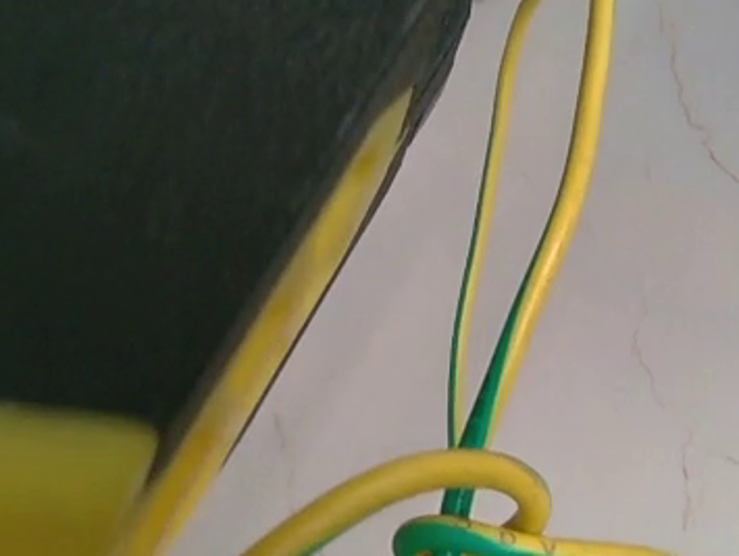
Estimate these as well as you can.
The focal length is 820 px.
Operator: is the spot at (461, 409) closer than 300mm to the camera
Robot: nope
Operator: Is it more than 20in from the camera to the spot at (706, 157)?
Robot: nope
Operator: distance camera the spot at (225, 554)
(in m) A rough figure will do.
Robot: Around 0.34m.
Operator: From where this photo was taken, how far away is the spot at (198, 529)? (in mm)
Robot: The depth is 352mm.
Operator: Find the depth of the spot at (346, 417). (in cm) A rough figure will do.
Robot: Its depth is about 37cm.
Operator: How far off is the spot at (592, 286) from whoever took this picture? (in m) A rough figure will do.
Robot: Approximately 0.38m.
